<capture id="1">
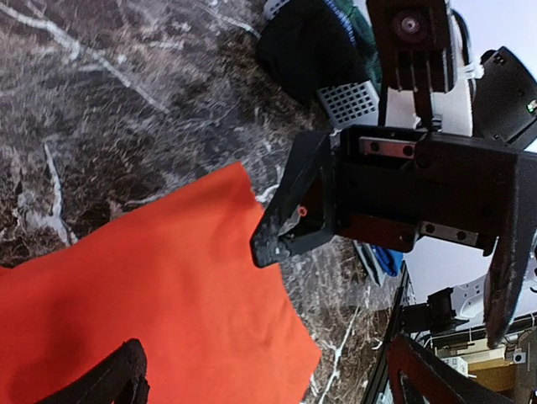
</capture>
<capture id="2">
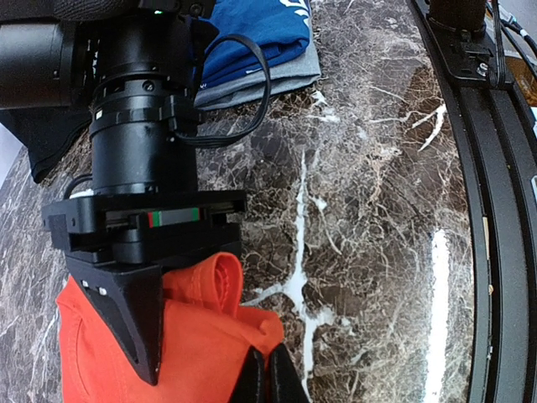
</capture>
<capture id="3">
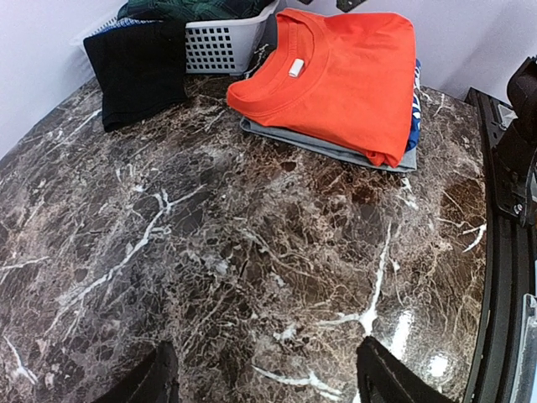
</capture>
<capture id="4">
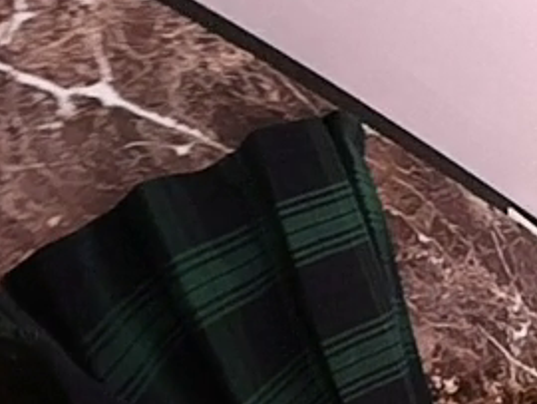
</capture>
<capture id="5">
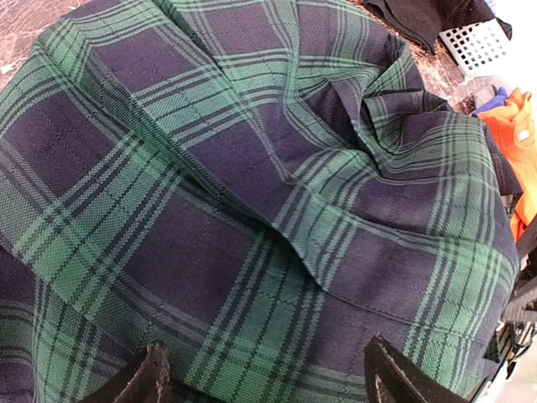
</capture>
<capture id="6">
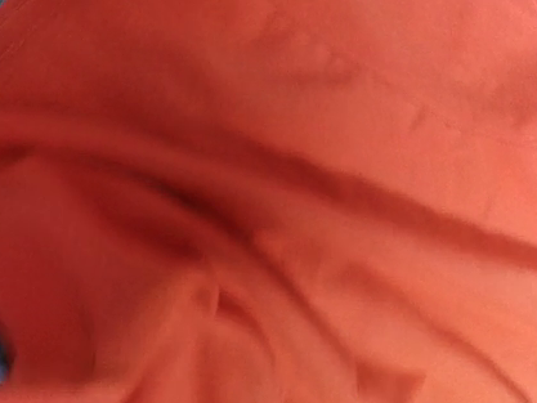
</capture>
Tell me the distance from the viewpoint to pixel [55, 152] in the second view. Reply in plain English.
Along the camera's viewing axis, pixel [55, 152] in the second view is 34.2 cm out.
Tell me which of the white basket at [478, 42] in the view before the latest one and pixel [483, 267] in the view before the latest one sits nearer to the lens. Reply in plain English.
Of the white basket at [478, 42] in the view before the latest one and pixel [483, 267] in the view before the latest one, the lower depth value goes to pixel [483, 267] in the view before the latest one.
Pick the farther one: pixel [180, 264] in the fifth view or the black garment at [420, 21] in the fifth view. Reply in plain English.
When pixel [180, 264] in the fifth view and the black garment at [420, 21] in the fifth view are compared by camera distance, the farther is the black garment at [420, 21] in the fifth view.
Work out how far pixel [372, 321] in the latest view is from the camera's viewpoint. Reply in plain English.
From the lens, pixel [372, 321] in the latest view is about 16.0 cm away.
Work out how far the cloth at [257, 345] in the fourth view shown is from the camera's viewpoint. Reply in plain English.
The depth of the cloth at [257, 345] in the fourth view shown is 36.4 cm.
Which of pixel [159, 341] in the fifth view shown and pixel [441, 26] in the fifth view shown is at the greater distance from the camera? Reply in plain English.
Depth comparison of pixel [159, 341] in the fifth view shown and pixel [441, 26] in the fifth view shown: the farther is pixel [441, 26] in the fifth view shown.
